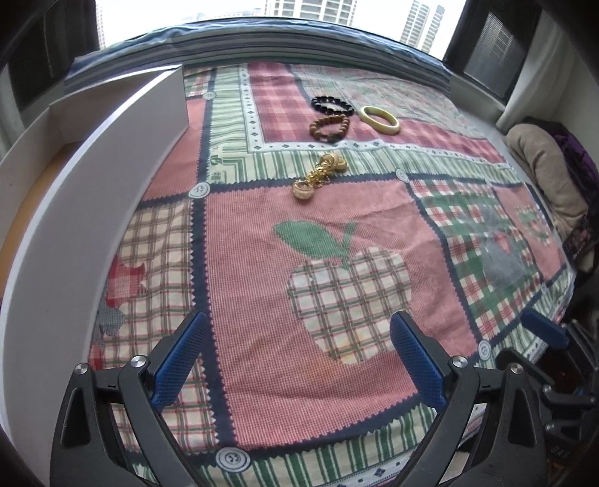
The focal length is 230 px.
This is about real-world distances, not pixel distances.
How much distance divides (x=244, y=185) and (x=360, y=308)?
16.2cm

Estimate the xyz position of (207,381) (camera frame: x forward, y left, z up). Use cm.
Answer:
(13.4, 6.4, -9.4)

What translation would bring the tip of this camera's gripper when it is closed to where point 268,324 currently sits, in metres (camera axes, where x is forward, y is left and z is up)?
(0.034, 0.021, -0.022)

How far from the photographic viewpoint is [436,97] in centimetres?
50.8

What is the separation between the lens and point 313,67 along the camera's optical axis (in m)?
0.43

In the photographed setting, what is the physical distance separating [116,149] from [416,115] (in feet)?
1.75

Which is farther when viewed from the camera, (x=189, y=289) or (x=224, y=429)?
(x=189, y=289)

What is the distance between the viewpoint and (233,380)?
0.456 ft

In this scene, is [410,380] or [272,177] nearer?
[410,380]

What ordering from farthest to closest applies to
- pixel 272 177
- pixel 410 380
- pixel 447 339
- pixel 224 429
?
pixel 272 177
pixel 447 339
pixel 410 380
pixel 224 429

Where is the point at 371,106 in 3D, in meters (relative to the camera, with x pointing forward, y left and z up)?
(0.352, -0.136, 0.260)

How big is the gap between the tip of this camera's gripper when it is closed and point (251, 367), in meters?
0.06

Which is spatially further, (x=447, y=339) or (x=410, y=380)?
(x=447, y=339)

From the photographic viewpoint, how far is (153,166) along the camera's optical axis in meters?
0.21

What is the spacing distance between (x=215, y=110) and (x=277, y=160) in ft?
0.54

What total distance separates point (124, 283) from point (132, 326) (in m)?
0.04

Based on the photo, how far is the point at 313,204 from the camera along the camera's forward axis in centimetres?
22.7

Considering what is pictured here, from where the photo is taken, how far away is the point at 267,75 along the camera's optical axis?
0.37 metres

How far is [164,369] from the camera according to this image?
6.4 centimetres

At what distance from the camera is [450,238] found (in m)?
0.23

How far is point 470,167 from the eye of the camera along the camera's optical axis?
33.4 cm

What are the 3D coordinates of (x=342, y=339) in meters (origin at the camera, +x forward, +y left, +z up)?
(0.165, -0.035, -0.070)

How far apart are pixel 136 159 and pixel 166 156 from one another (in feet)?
0.21

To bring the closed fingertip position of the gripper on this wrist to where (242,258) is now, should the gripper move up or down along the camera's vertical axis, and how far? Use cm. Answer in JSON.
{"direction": "up", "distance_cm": 2.6}

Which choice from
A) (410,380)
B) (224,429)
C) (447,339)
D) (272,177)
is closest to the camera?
(224,429)

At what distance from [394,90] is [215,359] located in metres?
0.65

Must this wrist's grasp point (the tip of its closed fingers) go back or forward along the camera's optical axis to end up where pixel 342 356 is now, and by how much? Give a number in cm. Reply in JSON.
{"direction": "forward", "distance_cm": 2.7}
